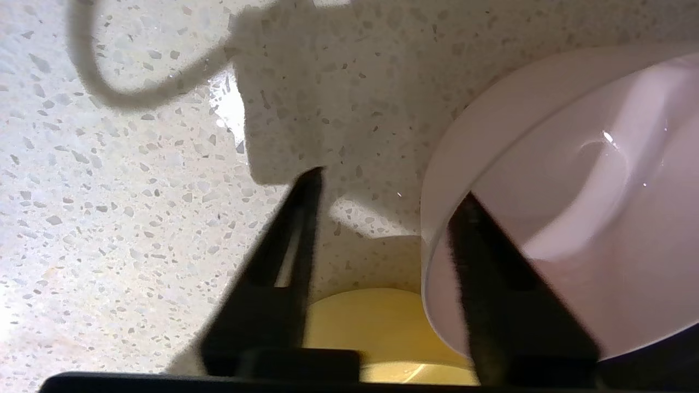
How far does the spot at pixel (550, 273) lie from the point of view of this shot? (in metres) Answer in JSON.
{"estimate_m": 0.18}
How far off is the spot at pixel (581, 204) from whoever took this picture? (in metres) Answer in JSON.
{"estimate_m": 0.17}
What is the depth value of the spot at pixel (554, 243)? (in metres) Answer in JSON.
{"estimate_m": 0.18}
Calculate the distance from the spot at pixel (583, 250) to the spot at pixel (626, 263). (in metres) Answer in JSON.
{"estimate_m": 0.02}
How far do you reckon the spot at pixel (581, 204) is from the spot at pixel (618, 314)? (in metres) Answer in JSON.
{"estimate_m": 0.05}
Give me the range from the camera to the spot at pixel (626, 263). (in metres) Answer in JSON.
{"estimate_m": 0.16}
